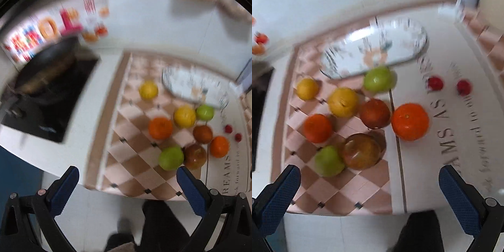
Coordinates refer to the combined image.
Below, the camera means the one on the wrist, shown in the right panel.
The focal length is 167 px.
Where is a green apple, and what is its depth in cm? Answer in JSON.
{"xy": [329, 161], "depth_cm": 26.6}
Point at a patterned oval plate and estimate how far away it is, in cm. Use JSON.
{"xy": [373, 54], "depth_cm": 37.7}
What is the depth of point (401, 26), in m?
0.379
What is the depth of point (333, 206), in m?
0.279
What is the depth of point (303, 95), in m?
0.367
